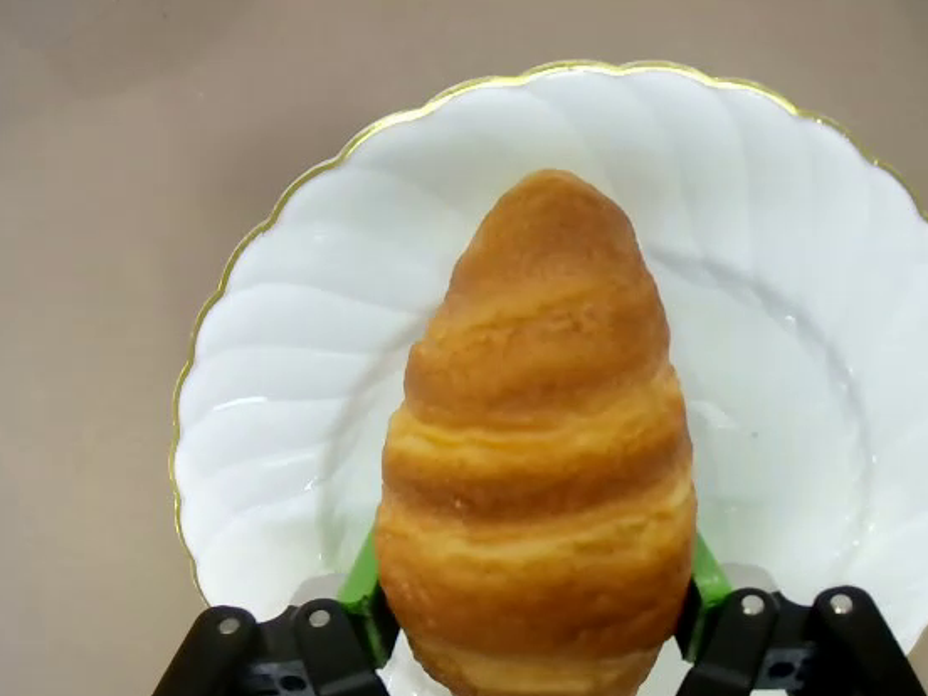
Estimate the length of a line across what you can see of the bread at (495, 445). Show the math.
True size: about 5.6 cm
Opposite edges: (389, 434), (690, 467)
Size in the image = sqrt((690 - 389)^2 + (467 - 434)^2) = 303 px
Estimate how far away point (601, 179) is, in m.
0.117
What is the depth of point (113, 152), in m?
0.131
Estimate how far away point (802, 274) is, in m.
0.120
